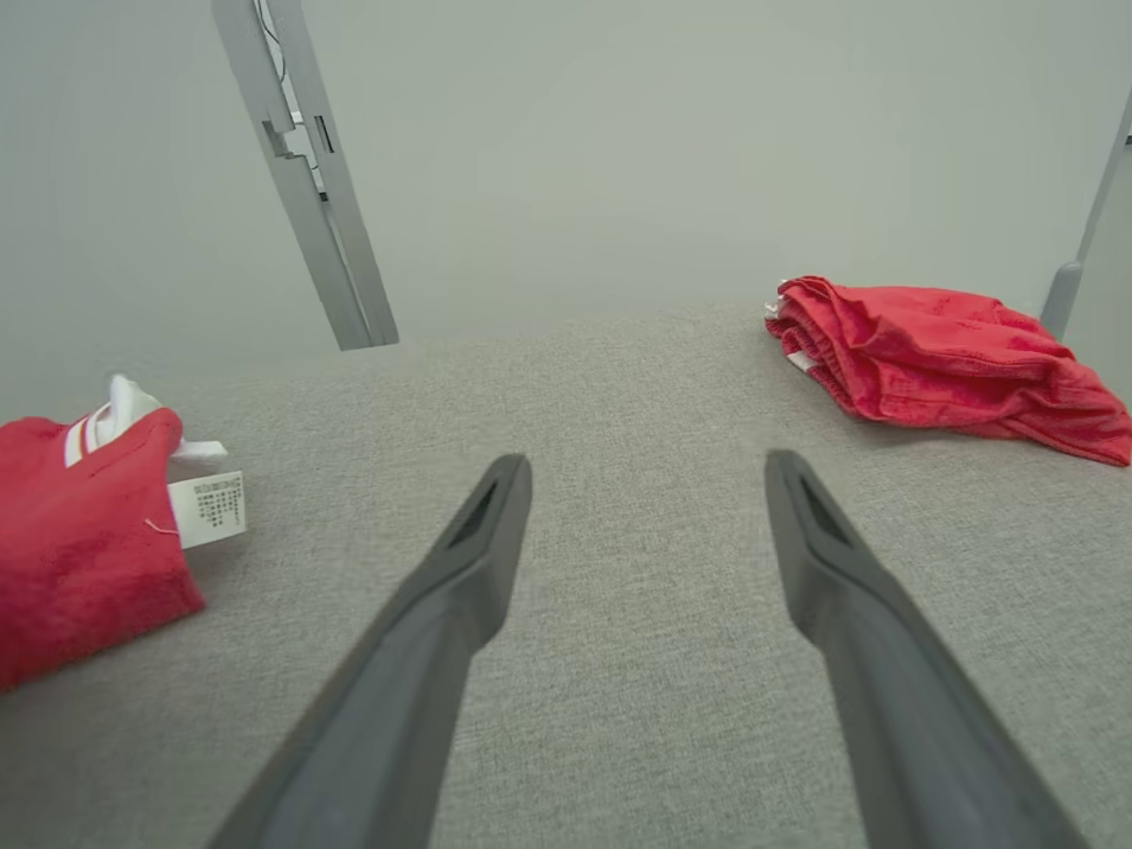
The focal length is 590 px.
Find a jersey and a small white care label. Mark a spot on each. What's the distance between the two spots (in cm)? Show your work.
Jersey: pixel (44, 556), depth ≈ 20.0 cm
Small white care label: pixel (209, 506), depth ≈ 24.0 cm
Offset in the image plane ≈ 3.6 cm
Depth offset = 24.0 - 20.0 = 4.0 cm
Straight-line distance = sqrt(offset in the image plane^2 + depth offset^2) = sqrt(3.6^2 + 4.0^2) = 5.4 cm
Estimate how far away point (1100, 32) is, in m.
0.686
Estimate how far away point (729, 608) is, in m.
0.220
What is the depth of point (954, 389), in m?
0.290
